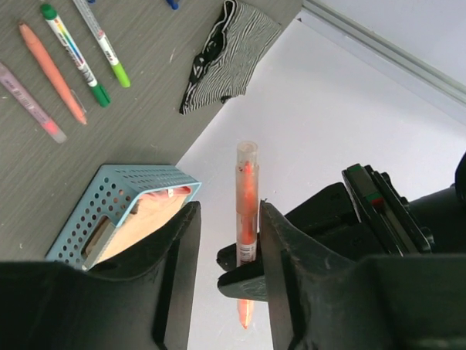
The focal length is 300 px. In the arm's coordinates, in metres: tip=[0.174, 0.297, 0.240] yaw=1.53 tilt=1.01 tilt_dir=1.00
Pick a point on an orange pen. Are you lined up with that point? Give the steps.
Orange pen: at (32, 41)
Where the gripper would land if lowered vertically: left of the image
Error right in the image ~ 0.021 m
Error up in the image ~ -0.063 m
Image right, in the arm's axes = (cos(yaw), sin(yaw)) = (cos(1.53), sin(1.53)) = (0.041, 0.999)
Image up, in the arm's axes = (-sin(yaw), cos(yaw)) = (-0.999, 0.041)
Move = error right * image right + error up * image up = 0.021 * (0.041, 0.999) + (-0.063) * (-0.999, 0.041) = (0.064, 0.018) m
New position = tip + move = (0.174, 0.297) + (0.064, 0.018) = (0.238, 0.315) m
Distance to move = sqrt(0.064**2 + 0.018**2) = 0.066 m
Lined up (within 0.02 m)? 0.066 >= 0.02, so no
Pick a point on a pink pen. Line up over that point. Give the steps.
Pink pen: at (41, 114)
Where the gripper would land if lowered vertically: left of the image
Error right in the image ~ -0.024 m, ignoring height (the point only appears right of the landing spot because of the viewpoint)
Error up in the image ~ -0.126 m
Image right, in the arm's axes = (cos(yaw), sin(yaw)) = (cos(1.53), sin(1.53)) = (0.041, 0.999)
Image up, in the arm's axes = (-sin(yaw), cos(yaw)) = (-0.999, 0.041)
Move = error right * image right + error up * image up = -0.024 * (0.041, 0.999) + (-0.126) * (-0.999, 0.041) = (0.125, -0.029) m
New position = tip + move = (0.174, 0.297) + (0.125, -0.029) = (0.299, 0.268) m
Distance to move = sqrt(0.125**2 + (-0.029)**2) = 0.128 m
Lined up before moving (within 0.02 m)? 0.128 >= 0.02, so no
